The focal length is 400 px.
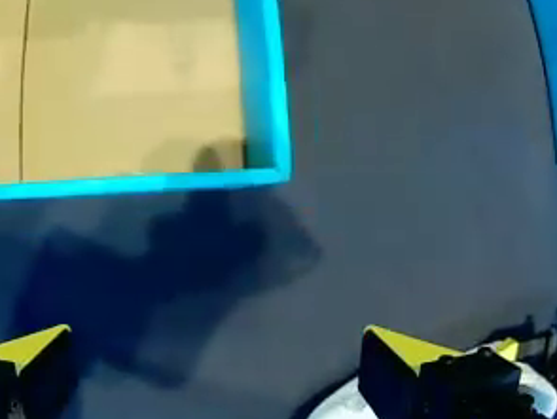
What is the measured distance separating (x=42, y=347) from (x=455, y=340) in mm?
447

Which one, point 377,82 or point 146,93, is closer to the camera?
point 146,93

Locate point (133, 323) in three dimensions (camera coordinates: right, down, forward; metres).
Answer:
(-0.133, 0.110, 0.350)

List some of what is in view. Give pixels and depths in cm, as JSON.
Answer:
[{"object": "box", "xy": [262, 4], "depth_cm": 22.1}]

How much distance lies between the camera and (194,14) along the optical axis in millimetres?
338

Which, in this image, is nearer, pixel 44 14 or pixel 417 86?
pixel 44 14

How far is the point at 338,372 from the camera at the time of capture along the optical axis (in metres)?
0.394

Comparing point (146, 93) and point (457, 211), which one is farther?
point (457, 211)

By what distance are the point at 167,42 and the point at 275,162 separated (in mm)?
193

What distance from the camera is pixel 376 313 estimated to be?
397mm

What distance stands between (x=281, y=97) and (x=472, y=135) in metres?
0.288

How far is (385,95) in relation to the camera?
385 mm

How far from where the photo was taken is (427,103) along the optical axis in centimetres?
39.6

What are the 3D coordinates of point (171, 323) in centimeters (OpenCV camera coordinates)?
(-9.8, 10.8, 35.7)

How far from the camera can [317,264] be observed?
1.250ft

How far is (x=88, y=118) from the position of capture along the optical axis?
0.326m

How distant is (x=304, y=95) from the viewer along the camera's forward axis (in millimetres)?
368

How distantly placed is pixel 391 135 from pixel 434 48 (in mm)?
119
